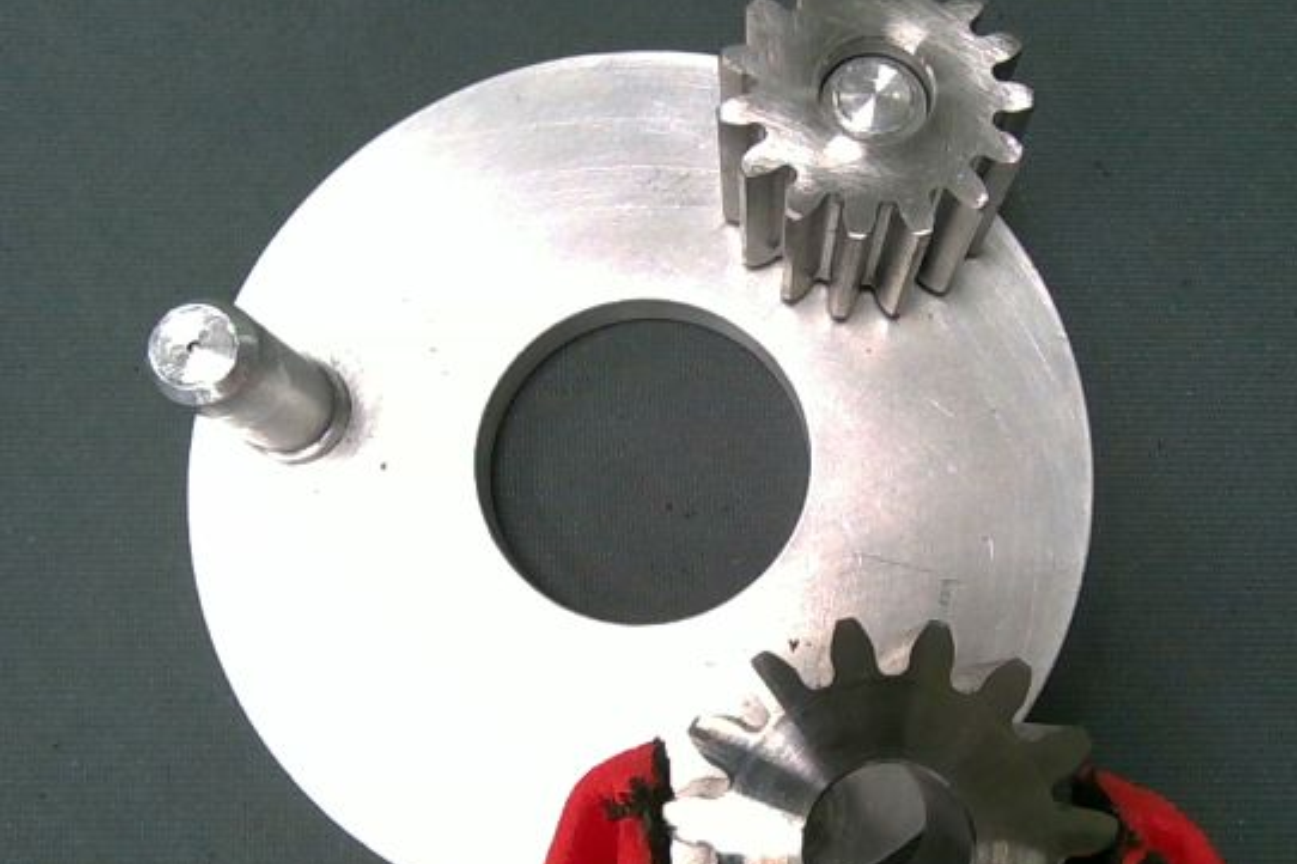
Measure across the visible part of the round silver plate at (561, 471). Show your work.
Physical size ≈ 12.9 cm
Edge pixels: (212, 629), (1027, 261)
Apparent size = sqrt((1027 - 212)^2 + (629 - 261)^2) = 894 px
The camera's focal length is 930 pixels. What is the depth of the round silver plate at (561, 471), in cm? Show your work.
Depth = focal length * physical size / apparent size = 930 * 12.9 / 894 = 13.4 cm
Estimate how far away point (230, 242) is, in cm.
14.4
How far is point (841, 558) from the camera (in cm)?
13.3
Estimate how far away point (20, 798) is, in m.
0.134
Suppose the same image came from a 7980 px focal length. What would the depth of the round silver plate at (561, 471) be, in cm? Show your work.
Depth = focal length * physical size / apparent size = 7980 * 12.9 / 894 = 115.1 cm
